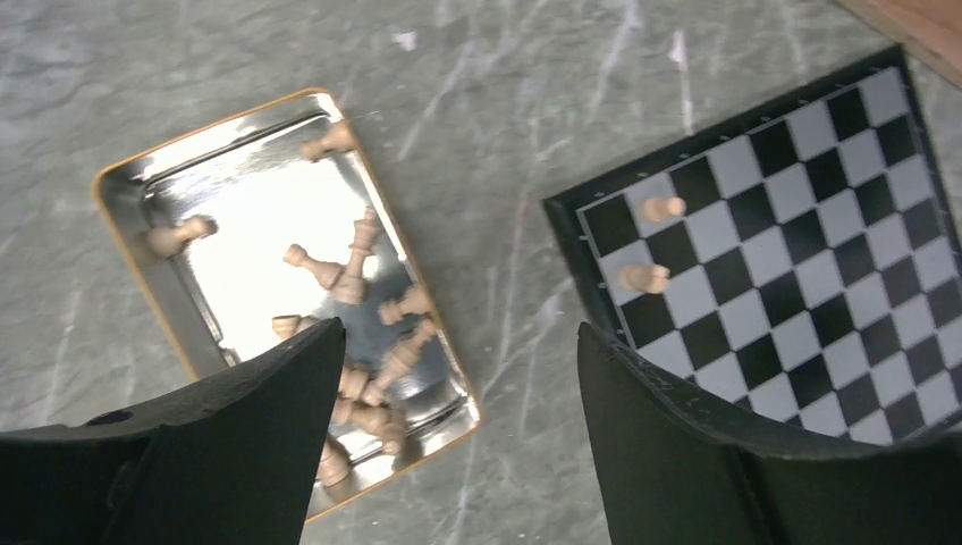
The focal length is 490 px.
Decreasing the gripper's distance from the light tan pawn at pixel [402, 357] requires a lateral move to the left.
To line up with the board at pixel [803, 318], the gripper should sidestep right.
